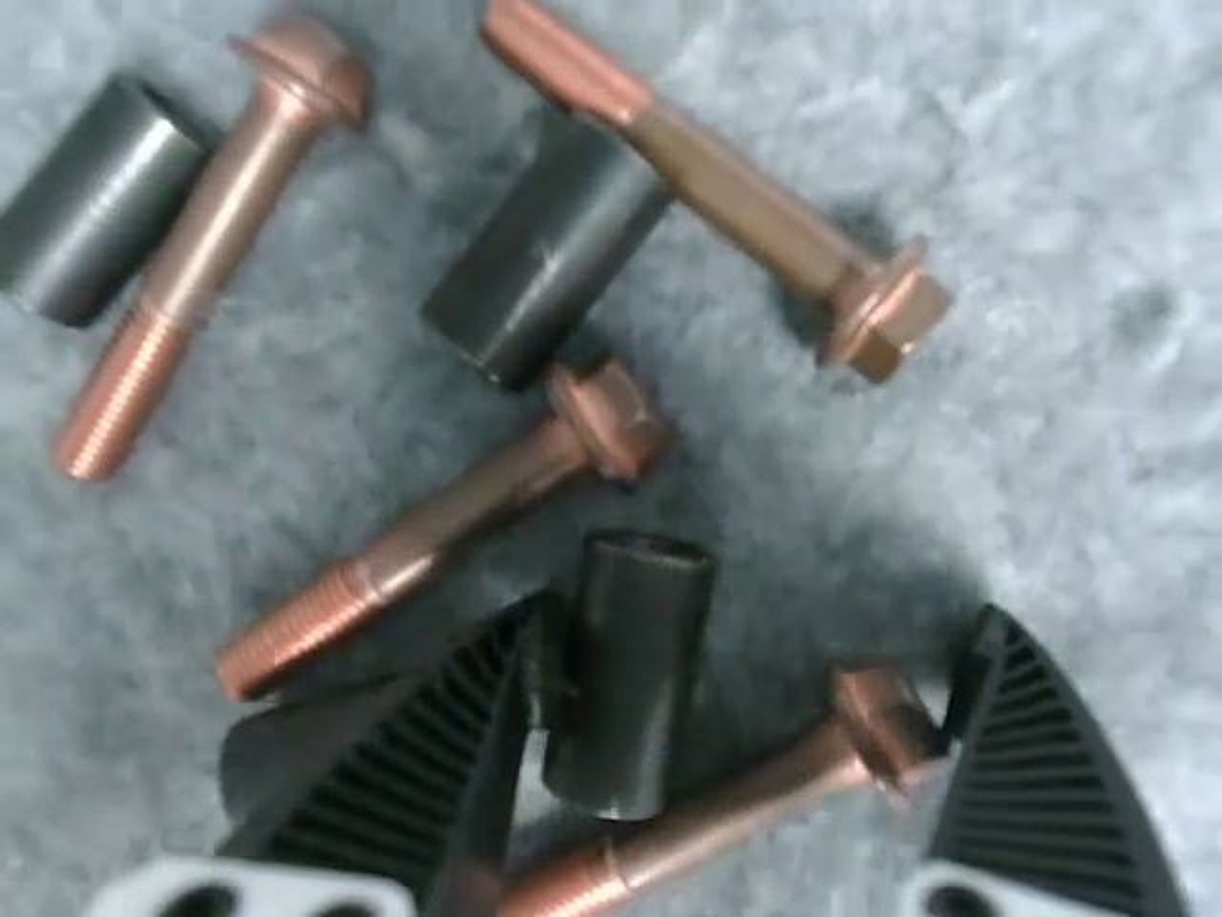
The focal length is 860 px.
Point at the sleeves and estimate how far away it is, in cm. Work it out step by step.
Pixel: (621, 669)
Edge pixels: (567, 661), (693, 691)
Size in pixels = sqrt((693 - 567)**2 + (691 - 661)**2) = 130 px
Physical size ~ 1.7 cm
Distance = focal length * physical size / size in pixels = 860 * 1.7 / 130 = 11.2 cm
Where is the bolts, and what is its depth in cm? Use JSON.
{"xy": [428, 535], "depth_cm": 12.2}
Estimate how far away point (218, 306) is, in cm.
13.2
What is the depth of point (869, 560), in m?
0.125
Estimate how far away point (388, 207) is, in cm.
12.9
